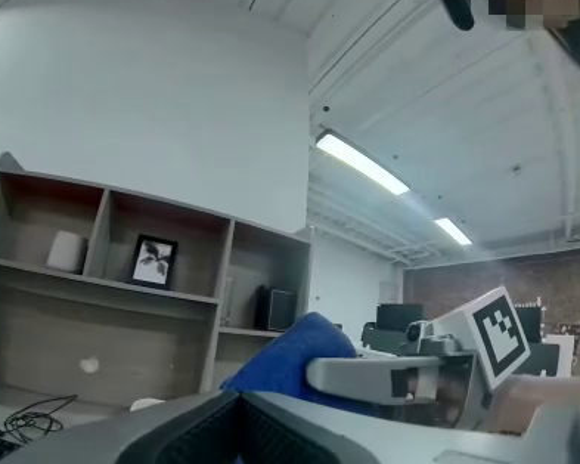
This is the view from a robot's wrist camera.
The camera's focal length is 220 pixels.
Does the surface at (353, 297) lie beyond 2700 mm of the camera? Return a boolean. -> True
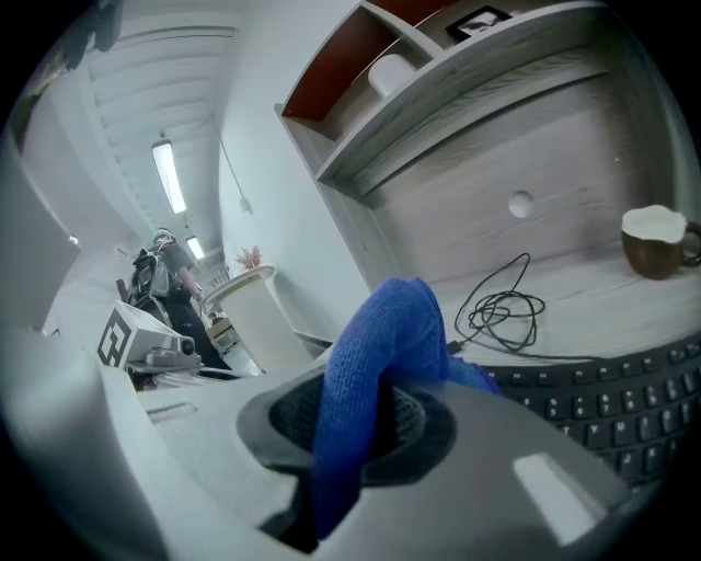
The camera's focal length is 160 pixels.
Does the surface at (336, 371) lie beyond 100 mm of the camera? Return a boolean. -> False
